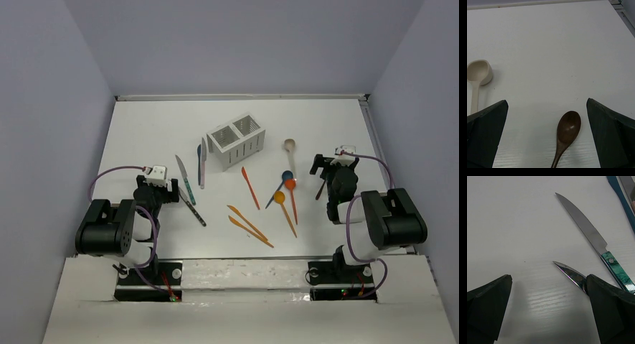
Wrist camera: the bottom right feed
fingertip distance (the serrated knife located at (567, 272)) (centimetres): 2.7
